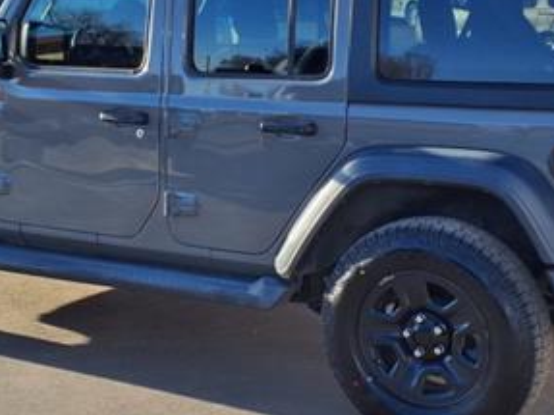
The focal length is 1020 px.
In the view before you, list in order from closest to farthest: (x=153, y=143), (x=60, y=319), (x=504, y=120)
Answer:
1. (x=504, y=120)
2. (x=153, y=143)
3. (x=60, y=319)

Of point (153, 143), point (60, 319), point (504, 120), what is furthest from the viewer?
point (60, 319)

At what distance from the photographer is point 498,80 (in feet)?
12.0

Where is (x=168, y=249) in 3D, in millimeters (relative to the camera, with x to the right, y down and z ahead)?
(-466, 181, 4395)

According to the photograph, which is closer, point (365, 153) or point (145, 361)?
point (365, 153)

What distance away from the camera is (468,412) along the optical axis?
3.72 m

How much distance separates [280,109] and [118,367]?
145 centimetres

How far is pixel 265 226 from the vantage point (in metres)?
4.14

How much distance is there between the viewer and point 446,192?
3809mm

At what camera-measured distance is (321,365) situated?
4646mm

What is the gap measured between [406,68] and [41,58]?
1797mm

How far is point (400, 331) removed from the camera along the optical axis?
152 inches

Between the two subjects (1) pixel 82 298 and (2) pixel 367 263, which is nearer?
(2) pixel 367 263

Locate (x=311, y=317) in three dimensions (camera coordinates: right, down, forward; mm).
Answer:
(181, 571, 5349)

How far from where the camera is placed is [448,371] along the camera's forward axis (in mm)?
3789

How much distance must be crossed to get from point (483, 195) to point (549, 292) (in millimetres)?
453

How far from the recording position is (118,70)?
4454 millimetres

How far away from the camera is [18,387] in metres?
4.38

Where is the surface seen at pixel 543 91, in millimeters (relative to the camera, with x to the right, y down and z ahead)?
(929, -404, 3530)

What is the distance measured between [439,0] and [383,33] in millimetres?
245

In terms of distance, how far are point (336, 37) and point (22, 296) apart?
2.63 meters

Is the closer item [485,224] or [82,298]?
[485,224]

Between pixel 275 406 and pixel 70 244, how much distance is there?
4.07ft
